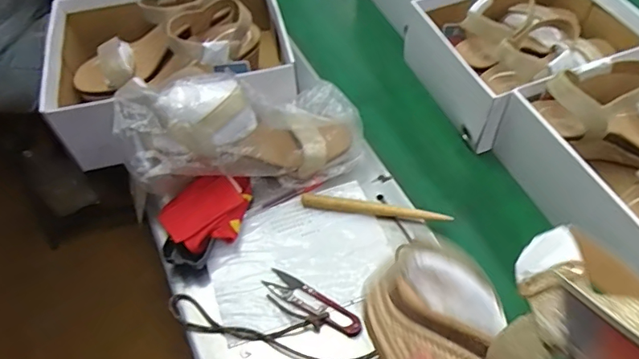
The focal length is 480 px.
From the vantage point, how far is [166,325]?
1589 millimetres

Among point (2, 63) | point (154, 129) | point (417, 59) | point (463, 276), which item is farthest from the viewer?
point (2, 63)

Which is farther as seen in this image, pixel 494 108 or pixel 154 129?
pixel 494 108

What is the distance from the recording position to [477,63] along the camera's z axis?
64.1cm

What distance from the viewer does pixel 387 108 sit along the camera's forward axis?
70.5cm

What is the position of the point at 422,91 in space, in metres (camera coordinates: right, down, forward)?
(0.161, -0.137, 0.760)

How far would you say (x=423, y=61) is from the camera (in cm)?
70.0

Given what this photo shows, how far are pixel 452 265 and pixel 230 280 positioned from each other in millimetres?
305

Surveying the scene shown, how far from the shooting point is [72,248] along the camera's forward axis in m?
1.58

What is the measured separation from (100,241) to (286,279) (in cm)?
121.0

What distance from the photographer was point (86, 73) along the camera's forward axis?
701 mm

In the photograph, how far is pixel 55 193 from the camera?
4.880 feet

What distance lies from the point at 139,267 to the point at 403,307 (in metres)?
1.44

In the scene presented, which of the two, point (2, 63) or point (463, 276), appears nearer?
point (463, 276)

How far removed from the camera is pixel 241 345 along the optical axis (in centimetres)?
49.5

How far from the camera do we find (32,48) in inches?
39.56

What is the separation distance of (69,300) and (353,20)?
137.0 centimetres

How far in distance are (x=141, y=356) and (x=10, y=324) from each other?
0.51 metres

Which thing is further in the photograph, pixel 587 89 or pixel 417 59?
pixel 417 59

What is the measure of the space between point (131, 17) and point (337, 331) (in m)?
0.56

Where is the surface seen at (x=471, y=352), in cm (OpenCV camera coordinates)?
(7.4, 8.4, 22.9)

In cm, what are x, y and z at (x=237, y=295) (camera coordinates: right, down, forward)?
(-9.0, 12.9, 53.1)

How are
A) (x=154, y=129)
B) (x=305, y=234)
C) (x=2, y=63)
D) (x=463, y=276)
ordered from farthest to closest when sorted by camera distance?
(x=2, y=63), (x=305, y=234), (x=154, y=129), (x=463, y=276)
